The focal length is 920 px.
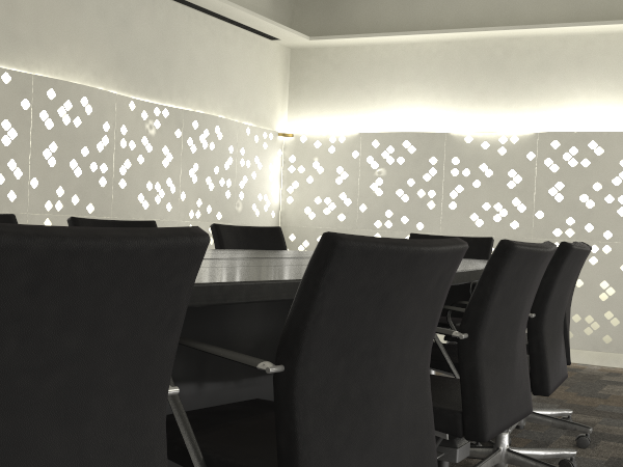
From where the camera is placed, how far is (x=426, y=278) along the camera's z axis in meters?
1.57

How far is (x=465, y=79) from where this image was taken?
19.7 ft

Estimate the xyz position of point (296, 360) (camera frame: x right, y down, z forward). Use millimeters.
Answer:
(-23, 195, 1410)

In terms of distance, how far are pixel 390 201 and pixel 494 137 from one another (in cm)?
80

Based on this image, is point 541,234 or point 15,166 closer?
point 15,166

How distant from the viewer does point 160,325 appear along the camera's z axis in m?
1.10

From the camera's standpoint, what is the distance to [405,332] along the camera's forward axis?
158cm

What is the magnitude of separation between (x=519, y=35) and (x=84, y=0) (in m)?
2.67

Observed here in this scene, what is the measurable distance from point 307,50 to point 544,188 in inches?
78.9

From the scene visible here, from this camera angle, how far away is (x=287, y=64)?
657 cm

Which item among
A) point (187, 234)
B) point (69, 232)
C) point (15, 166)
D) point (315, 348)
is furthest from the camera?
point (15, 166)

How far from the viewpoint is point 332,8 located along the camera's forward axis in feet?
21.2

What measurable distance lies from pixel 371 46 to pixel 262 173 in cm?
115

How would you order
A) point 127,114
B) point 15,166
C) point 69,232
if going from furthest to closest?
point 127,114
point 15,166
point 69,232

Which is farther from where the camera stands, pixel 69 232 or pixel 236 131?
pixel 236 131

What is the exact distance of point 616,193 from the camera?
541cm

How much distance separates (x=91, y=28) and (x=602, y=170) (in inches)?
118

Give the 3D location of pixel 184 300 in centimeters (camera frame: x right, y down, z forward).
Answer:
(-15, 8, 112)

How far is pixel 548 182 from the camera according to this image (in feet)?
18.3

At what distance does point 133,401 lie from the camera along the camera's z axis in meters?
1.10

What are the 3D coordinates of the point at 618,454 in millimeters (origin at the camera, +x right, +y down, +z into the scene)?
(1104, 794, 3272)

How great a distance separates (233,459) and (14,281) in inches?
27.1

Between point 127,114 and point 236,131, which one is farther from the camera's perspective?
point 236,131
